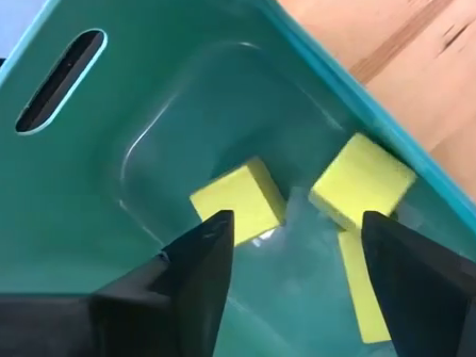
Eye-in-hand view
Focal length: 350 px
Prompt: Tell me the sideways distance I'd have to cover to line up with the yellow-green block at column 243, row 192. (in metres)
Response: 0.023 metres left

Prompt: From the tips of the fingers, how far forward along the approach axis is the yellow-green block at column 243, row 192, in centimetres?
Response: 3.6 centimetres

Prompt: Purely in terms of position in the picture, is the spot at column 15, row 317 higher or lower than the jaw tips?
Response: lower

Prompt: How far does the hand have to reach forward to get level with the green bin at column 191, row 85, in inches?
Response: 2.9 inches

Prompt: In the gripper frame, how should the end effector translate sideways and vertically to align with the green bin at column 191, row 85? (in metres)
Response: 0.050 metres left and 0.036 metres up

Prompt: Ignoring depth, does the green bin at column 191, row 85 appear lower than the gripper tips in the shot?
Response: no

